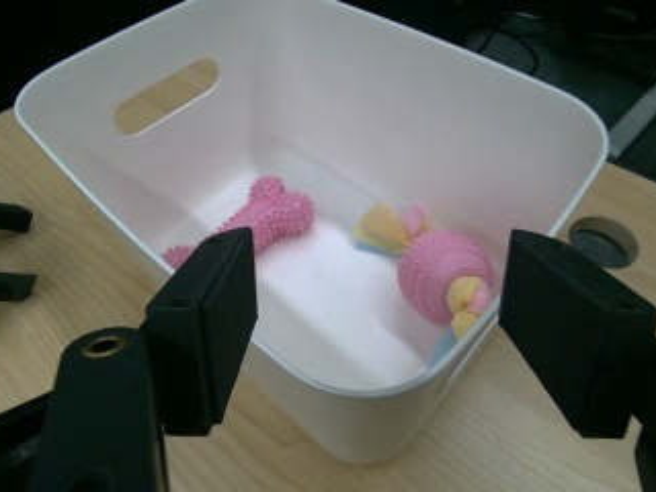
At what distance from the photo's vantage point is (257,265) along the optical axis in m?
0.333

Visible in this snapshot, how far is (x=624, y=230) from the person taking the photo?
335 millimetres

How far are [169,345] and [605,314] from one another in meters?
0.067

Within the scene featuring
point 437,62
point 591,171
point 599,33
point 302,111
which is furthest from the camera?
point 599,33

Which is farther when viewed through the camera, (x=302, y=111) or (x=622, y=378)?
(x=302, y=111)

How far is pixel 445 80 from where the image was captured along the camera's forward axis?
0.252m

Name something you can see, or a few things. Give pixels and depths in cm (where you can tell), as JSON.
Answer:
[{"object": "bone toy", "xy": [259, 218]}, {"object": "bin", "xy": [546, 113], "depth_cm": 21.7}]

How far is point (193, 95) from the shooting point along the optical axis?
46.7 cm

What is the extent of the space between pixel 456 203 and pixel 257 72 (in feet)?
0.589

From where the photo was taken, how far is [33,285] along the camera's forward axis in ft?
1.114

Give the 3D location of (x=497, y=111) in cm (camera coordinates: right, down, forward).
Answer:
(9.2, -7.3, 23.8)

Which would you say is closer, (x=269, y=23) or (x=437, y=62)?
(x=437, y=62)

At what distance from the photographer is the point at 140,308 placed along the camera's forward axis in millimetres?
326

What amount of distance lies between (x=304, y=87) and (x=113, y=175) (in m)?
0.150

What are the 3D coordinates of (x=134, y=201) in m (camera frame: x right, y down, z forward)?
(-0.136, -0.031, 0.318)

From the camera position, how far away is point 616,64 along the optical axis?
1527 millimetres

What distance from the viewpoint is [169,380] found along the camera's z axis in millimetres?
69

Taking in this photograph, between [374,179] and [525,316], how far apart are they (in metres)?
0.268
